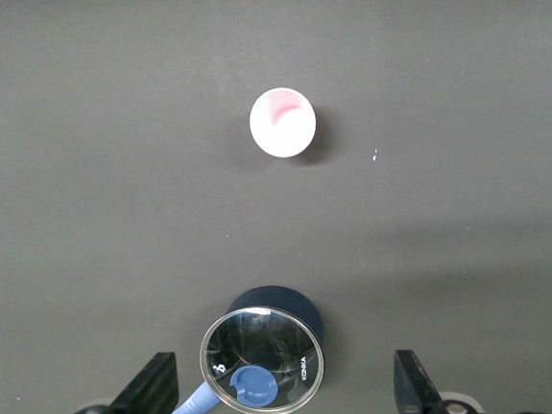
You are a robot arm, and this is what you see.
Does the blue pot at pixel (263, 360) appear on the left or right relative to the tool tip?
Left

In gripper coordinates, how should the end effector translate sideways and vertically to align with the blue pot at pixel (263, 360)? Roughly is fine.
Left: 5 centimeters, then down: 13 centimeters

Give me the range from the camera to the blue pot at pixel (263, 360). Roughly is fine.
49 centimeters

